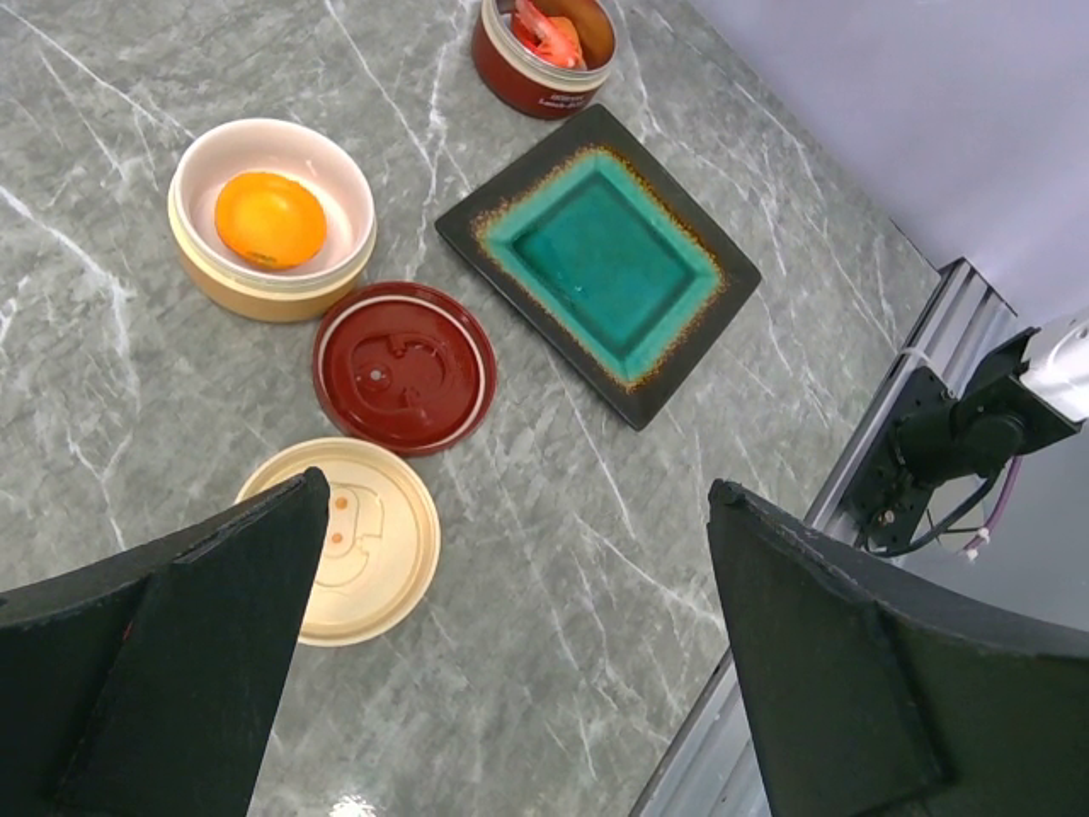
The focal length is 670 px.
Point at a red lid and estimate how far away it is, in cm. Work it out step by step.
Pixel: (402, 358)
Opposite edges: (317, 338), (492, 396)
Apparent size = √((492 − 317)² + (396 − 338)²) = 184 px
Actual size ≈ 11.7 cm
Distance from the camera = focal length × actual size ÷ apparent size = 670 × 11.7 ÷ 184 = 42.6 cm
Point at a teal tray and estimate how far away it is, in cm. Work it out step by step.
Pixel: (591, 239)
Opposite edges: (514, 163), (704, 353)
Apparent size = √((704 − 514)² + (353 − 163)²) = 269 px
Actual size ≈ 20.7 cm
Distance from the camera = focal length × actual size ÷ apparent size = 670 × 20.7 ÷ 269 = 51.6 cm
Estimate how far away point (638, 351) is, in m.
0.509
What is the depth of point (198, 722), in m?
0.095
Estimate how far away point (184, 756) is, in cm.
9.2
